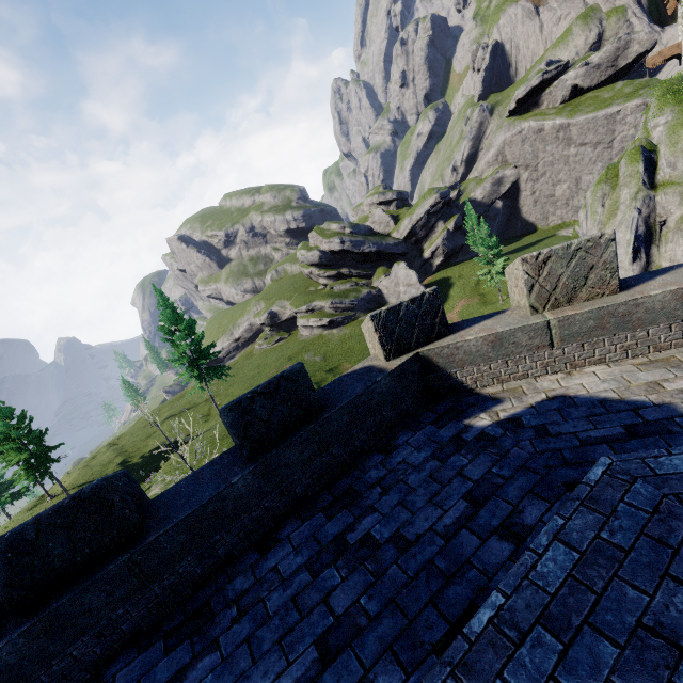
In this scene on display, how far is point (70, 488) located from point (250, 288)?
163 feet

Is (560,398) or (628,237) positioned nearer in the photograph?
(560,398)

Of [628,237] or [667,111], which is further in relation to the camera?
[667,111]

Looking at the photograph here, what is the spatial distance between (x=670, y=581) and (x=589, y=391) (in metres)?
3.73

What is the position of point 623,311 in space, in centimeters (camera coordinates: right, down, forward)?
(437, -47, 529)

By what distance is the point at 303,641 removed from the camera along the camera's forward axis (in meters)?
3.50

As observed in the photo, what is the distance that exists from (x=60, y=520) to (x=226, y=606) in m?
2.18

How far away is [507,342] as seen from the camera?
5836 mm

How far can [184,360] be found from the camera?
32.9 meters

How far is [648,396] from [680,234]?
22152 millimetres

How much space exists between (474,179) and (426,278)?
21.8m

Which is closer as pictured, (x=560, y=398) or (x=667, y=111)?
(x=560, y=398)

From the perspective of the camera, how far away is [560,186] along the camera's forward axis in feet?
182

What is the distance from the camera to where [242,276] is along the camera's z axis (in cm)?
7862

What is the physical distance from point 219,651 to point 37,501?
53.5m

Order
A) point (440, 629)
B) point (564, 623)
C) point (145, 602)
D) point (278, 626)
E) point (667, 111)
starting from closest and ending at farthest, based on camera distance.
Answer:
1. point (564, 623)
2. point (440, 629)
3. point (278, 626)
4. point (145, 602)
5. point (667, 111)

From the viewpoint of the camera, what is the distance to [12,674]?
357 cm

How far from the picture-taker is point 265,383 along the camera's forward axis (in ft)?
16.2

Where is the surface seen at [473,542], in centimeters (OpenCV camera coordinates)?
(147, 224, 380)

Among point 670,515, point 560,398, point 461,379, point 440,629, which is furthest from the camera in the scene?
point 461,379

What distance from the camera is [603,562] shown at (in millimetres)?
2303

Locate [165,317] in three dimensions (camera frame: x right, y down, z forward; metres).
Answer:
(-16.51, -2.26, 32.12)

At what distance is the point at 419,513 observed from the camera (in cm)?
437
